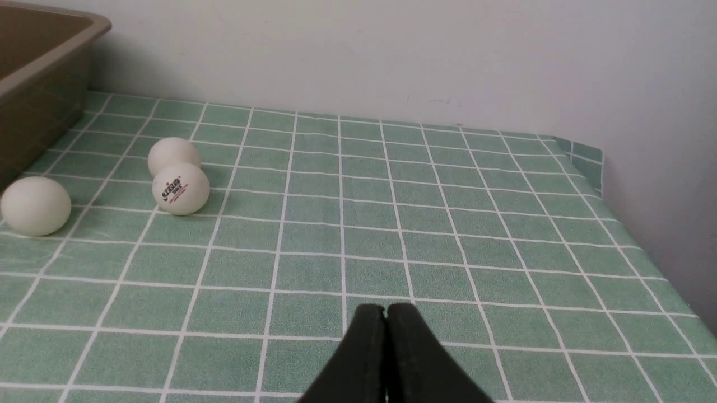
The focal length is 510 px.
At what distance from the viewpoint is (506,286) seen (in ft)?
1.206

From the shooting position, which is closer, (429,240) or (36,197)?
(36,197)

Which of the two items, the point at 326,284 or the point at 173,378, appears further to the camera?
the point at 326,284

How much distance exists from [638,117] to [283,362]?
0.509 m

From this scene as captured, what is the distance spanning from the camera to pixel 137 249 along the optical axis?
1.141 ft

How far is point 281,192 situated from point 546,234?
8.93 inches

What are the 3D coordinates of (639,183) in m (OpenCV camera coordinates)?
(0.341, -0.034, 0.646)

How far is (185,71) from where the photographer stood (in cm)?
53.5

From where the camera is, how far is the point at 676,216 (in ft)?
2.232

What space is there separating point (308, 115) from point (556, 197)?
10.80 inches

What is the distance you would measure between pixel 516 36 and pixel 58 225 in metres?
0.450

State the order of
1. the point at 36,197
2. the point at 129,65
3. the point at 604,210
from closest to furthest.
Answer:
1. the point at 36,197
2. the point at 604,210
3. the point at 129,65

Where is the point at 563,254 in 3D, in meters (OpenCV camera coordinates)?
(0.156, 0.035, 0.411)

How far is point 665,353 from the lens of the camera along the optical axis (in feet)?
1.101

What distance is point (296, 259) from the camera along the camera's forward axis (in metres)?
0.361

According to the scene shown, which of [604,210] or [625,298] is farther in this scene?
[604,210]

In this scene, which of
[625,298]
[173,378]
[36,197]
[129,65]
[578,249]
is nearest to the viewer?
[173,378]

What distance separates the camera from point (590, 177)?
570mm

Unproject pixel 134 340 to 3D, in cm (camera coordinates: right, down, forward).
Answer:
(-13.2, 7.3, 28.7)

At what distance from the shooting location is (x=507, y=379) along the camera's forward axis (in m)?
0.300

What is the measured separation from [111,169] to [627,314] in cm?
41.5

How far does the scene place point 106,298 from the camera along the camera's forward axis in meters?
0.309

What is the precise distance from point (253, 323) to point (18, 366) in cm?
12.1
